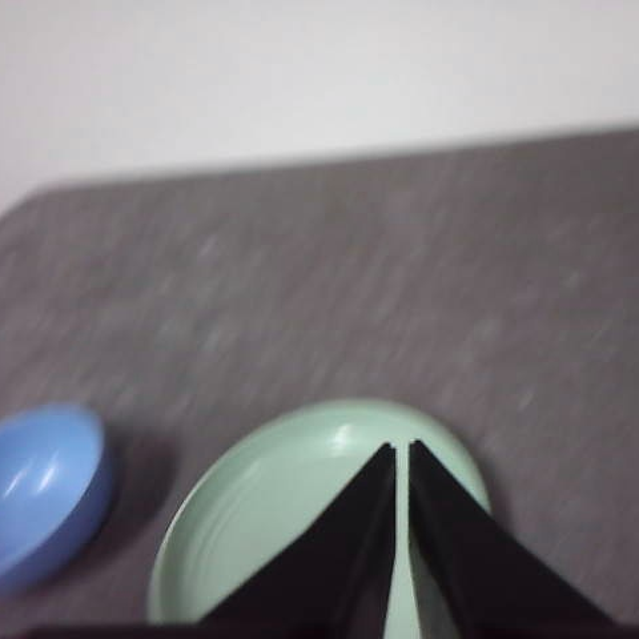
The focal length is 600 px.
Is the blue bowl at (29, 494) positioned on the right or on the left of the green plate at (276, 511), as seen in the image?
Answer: left
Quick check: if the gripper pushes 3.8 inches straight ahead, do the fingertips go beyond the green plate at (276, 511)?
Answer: no
